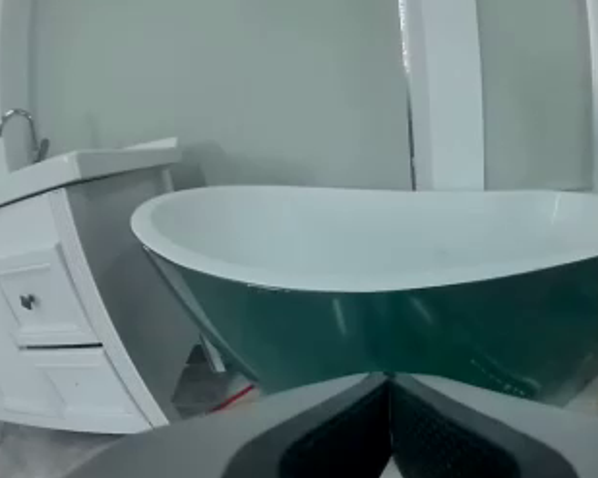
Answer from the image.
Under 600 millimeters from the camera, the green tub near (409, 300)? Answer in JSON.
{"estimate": true}

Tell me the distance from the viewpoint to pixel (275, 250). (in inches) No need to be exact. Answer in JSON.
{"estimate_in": 33}

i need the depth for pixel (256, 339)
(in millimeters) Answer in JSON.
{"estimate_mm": 314}

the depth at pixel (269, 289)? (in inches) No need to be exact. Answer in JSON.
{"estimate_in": 10}

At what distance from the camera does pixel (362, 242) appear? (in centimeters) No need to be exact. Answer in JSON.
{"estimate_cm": 90}

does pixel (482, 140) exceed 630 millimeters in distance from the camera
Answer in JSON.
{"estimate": true}

